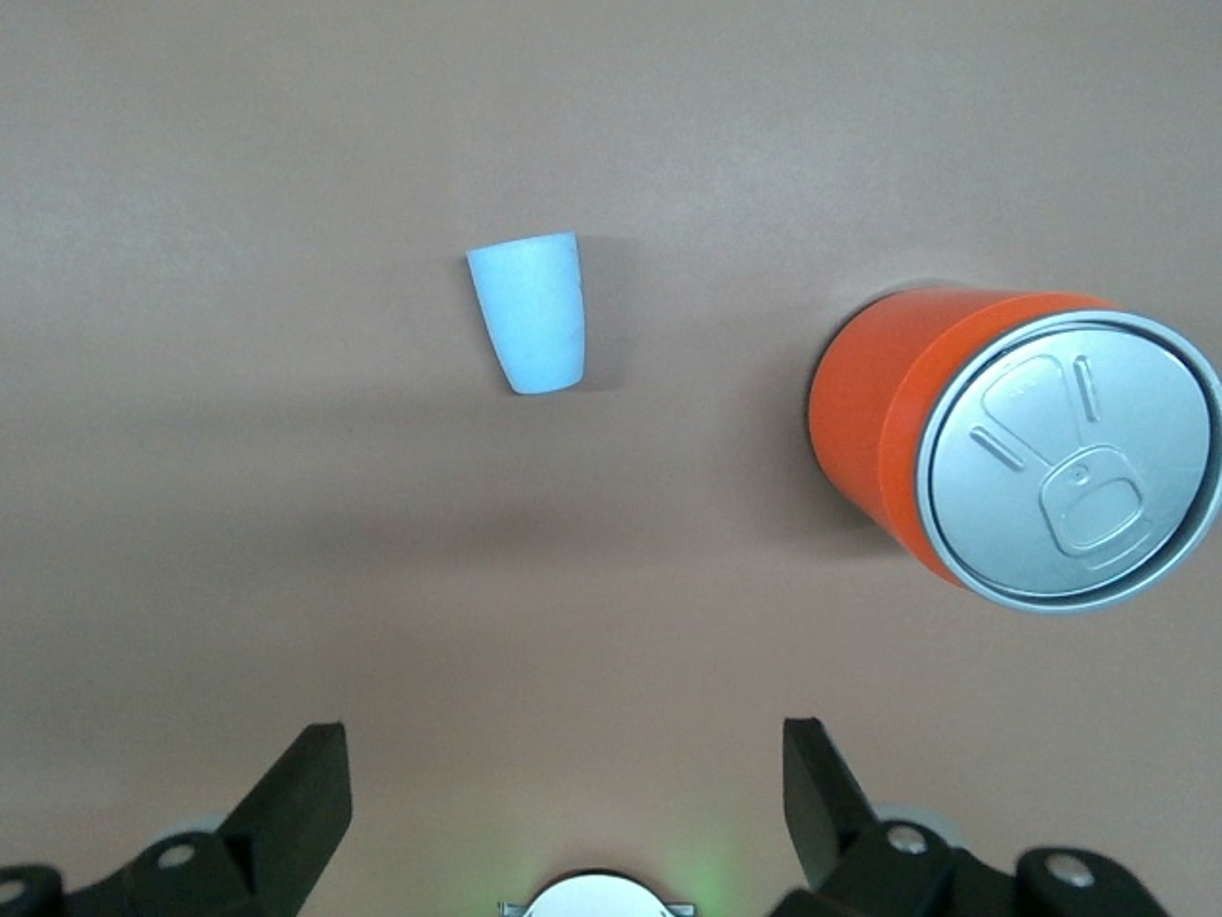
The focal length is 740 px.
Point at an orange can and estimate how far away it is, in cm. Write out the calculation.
Position in the image: (1024, 434)
Edge pixels: (1008, 604), (1021, 293)
Span in pixels = sqrt((1021 - 1008)^2 + (604 - 293)^2) = 311 px
True span: about 16.8 cm
Distance = focal length * true span / span in pixels = 740 * 16.8 / 311 = 40.0 cm
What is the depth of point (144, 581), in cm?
62.3
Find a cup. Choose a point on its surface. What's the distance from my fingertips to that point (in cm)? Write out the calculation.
Where the fingertips would meet: pixel (567, 730), depth: about 16.4 cm
Cup: pixel (527, 277), depth: about 49.5 cm
Forward = object depth - fingertip depth = 49.5 - 16.4 = 33.1 cm
Right of the fingertips: about -4.8 cm
Down from the fingertips: about -18.3 cm
Straight-line distance = sqrt(forward^2 + right^2 + down^2) = sqrt(33.1^2 + (-4.8)^2 + (-18.3)^2) = 38.1 cm
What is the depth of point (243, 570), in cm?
62.0
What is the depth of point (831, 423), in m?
0.509
